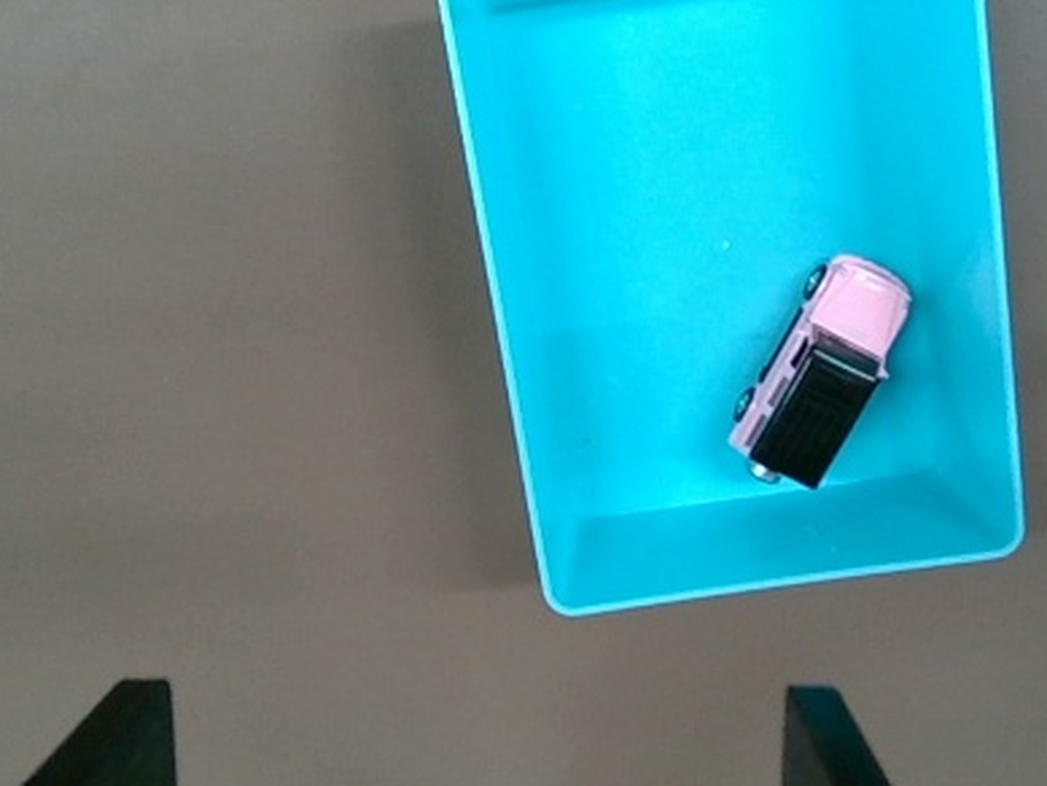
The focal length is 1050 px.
The pink jeep toy measures 54 millimeters across.
The estimated length of the pink jeep toy is 134 millimeters.
